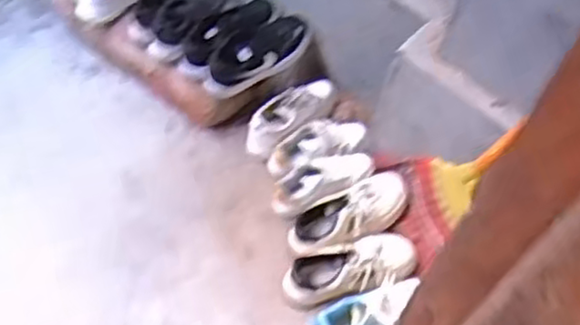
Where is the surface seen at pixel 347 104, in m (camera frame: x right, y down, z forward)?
(0.129, -0.130, 1.596)

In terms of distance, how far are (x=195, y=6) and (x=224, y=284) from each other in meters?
0.628

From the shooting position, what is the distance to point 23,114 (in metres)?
1.596

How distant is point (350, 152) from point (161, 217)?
42.4cm

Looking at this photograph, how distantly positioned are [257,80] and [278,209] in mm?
294

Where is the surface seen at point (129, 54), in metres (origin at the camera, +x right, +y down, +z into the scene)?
(-0.372, -0.250, 1.603)

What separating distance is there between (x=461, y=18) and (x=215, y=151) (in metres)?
0.600

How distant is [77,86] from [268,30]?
500 mm

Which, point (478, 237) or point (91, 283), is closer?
point (478, 237)

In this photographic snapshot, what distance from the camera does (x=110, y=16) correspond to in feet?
5.262

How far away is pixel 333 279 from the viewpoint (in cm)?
129.4

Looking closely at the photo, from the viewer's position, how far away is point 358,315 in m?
1.241

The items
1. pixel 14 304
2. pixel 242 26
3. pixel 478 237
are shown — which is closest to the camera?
pixel 478 237

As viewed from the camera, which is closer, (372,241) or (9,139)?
(372,241)

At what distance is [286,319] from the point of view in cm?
130.6

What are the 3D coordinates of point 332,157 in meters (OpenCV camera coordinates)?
(0.085, -0.010, 1.427)

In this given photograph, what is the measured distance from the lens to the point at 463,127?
131.5cm

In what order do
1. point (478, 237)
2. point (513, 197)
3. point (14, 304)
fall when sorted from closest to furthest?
point (513, 197) < point (478, 237) < point (14, 304)

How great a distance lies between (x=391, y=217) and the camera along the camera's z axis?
138.6cm

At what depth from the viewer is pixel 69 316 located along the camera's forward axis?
1.280 metres

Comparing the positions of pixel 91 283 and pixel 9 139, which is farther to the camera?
pixel 9 139

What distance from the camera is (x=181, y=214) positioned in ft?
4.799

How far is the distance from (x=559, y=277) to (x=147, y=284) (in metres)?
1.041
